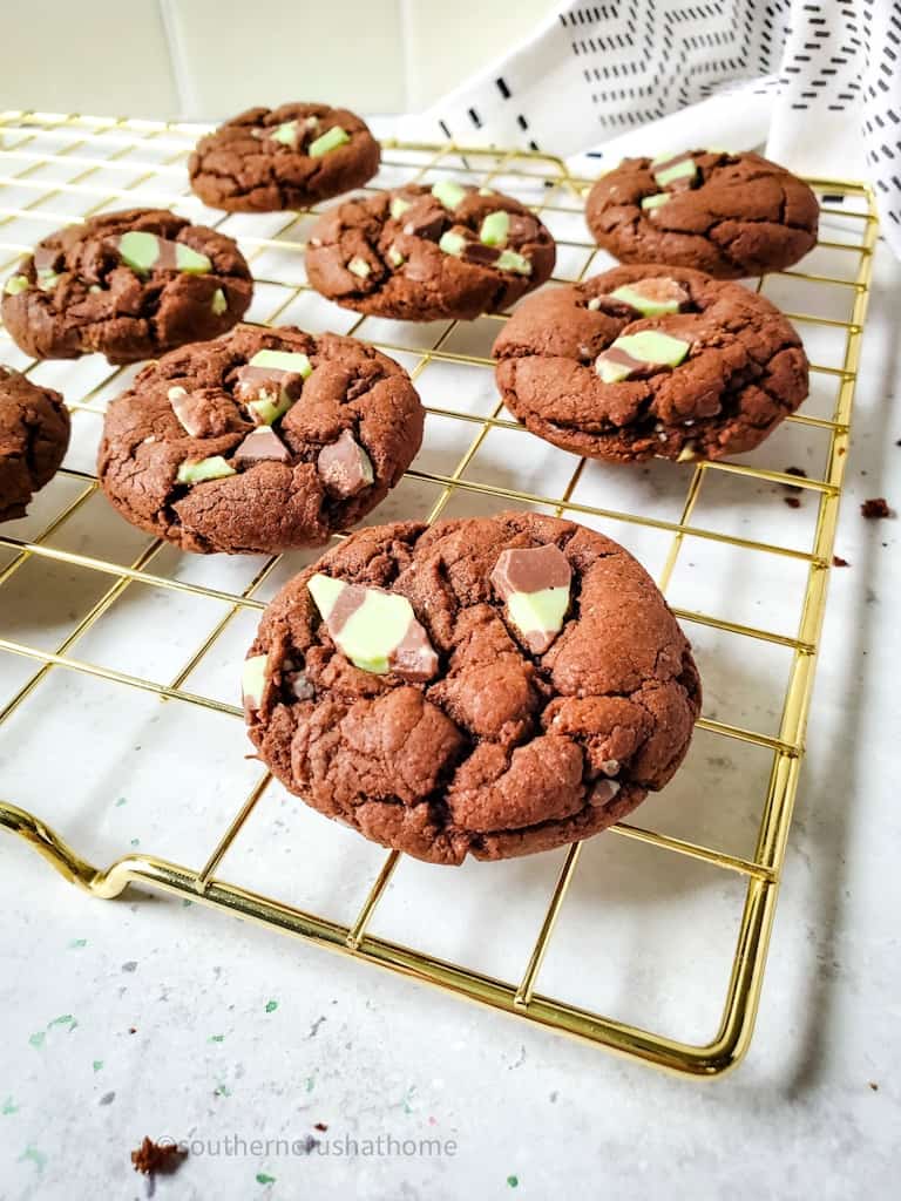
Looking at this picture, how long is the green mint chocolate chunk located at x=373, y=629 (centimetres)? 2.4 centimetres
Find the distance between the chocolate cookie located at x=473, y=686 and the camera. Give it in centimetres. 23.6 centimetres
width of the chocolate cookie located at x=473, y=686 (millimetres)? 68 millimetres
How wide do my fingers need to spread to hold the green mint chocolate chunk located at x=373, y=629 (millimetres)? 13 millimetres
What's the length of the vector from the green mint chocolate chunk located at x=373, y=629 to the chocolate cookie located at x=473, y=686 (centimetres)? 1.9 centimetres
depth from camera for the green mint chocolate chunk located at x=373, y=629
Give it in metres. 0.244 metres
